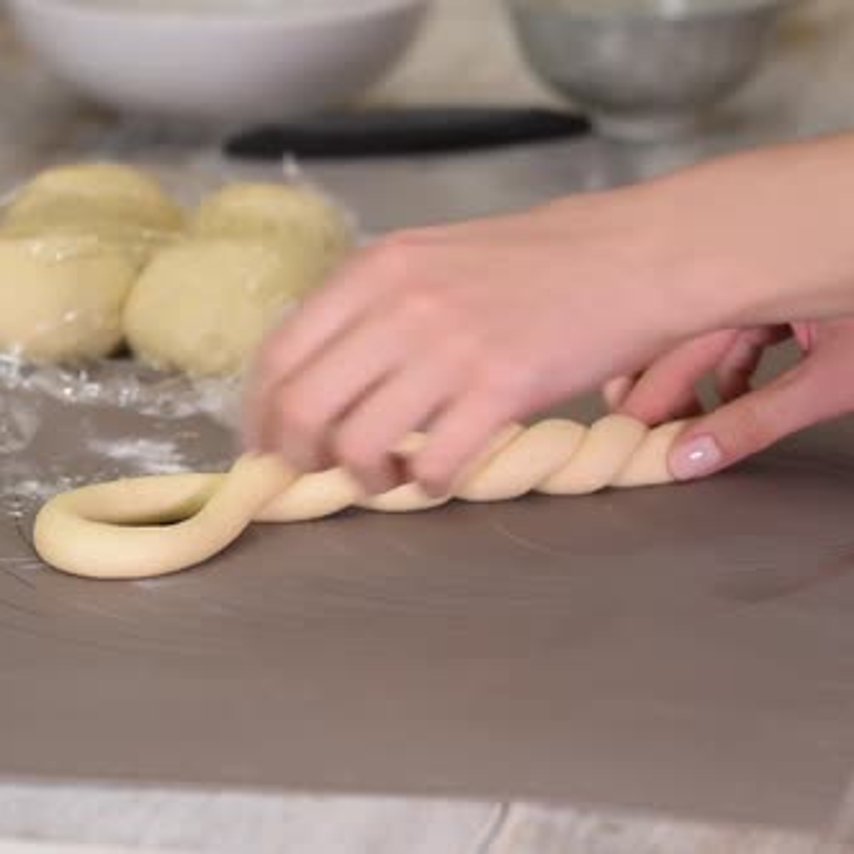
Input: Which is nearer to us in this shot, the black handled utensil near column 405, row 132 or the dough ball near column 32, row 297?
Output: the dough ball
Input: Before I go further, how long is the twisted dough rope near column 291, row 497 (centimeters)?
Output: 21.4 cm
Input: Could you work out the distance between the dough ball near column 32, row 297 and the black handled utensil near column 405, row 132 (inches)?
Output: 11.9 in
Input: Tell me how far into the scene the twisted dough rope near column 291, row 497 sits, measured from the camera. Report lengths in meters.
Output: 1.108 m
